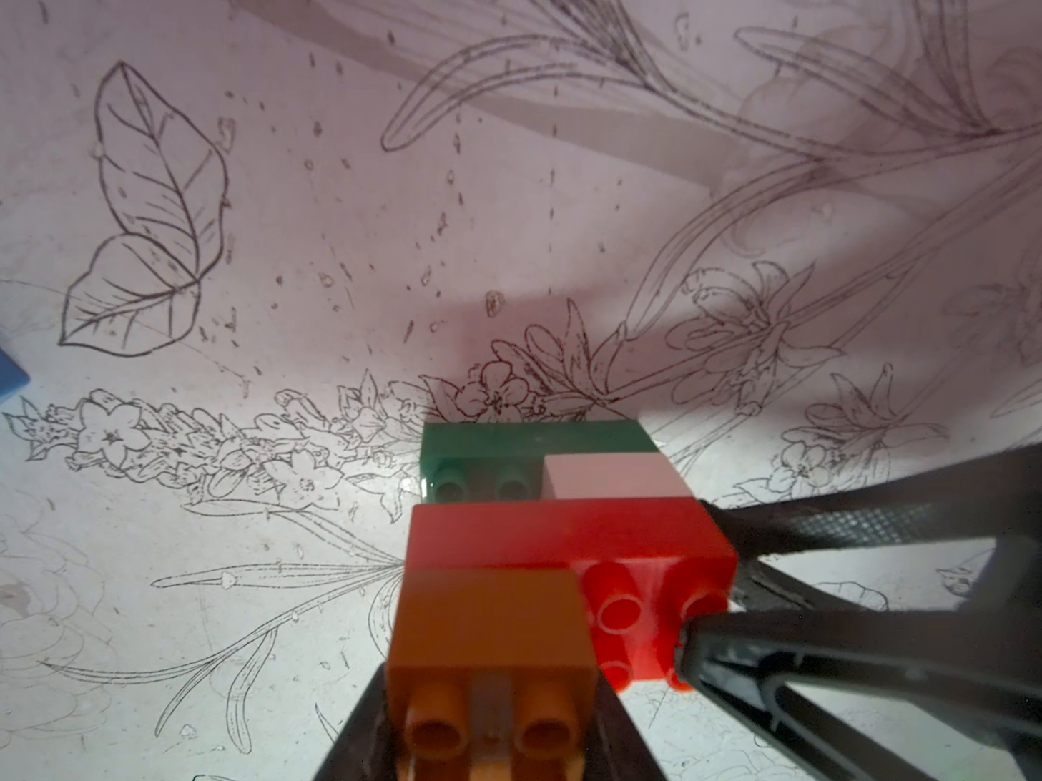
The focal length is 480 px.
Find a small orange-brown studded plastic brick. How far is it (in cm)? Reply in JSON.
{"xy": [490, 658], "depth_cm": 7.2}
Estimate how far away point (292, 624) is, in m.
0.167
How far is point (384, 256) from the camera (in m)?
0.121
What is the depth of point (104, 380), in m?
0.129
